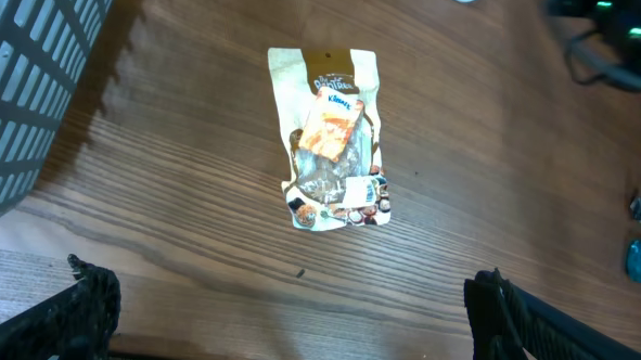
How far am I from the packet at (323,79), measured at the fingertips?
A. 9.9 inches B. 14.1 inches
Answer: B
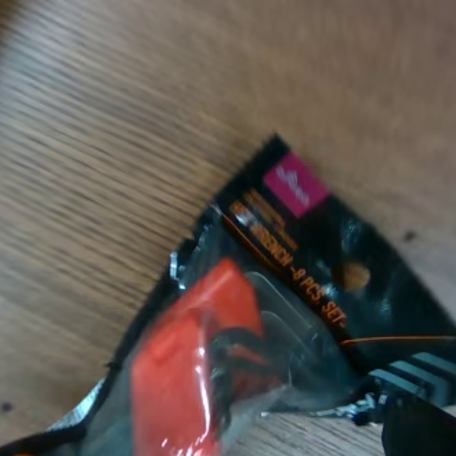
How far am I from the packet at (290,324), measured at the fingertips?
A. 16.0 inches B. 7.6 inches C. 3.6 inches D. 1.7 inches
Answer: D
